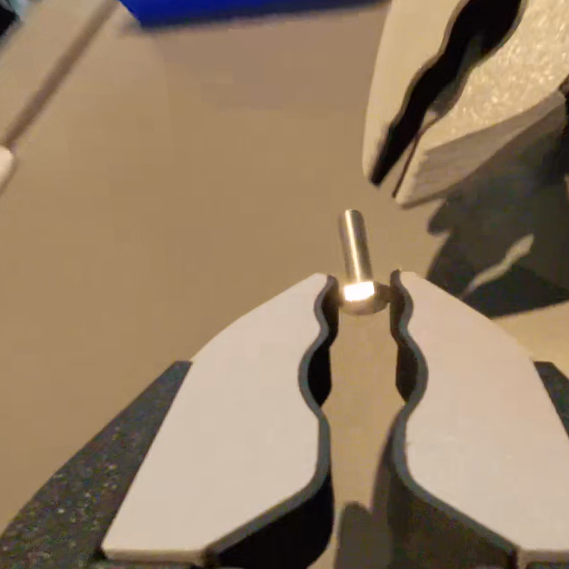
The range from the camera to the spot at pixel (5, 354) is 32.4 cm.
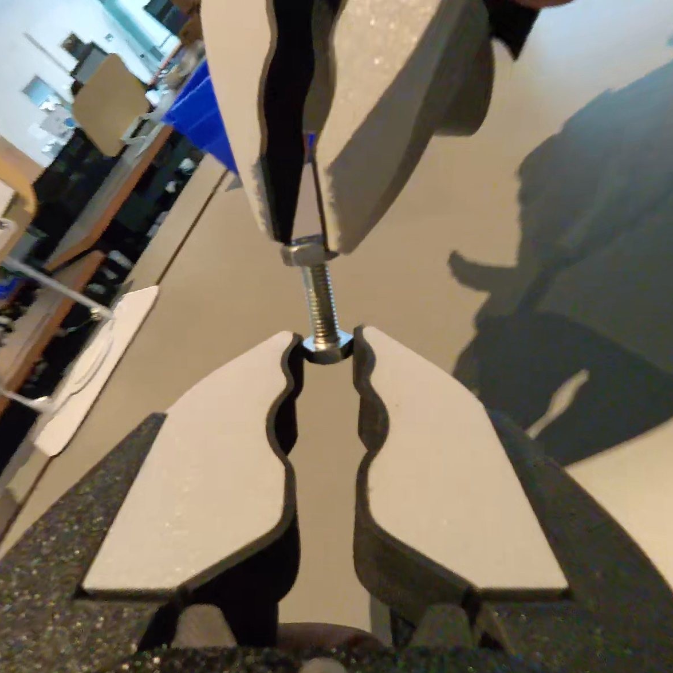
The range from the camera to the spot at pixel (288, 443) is 10.6 cm.
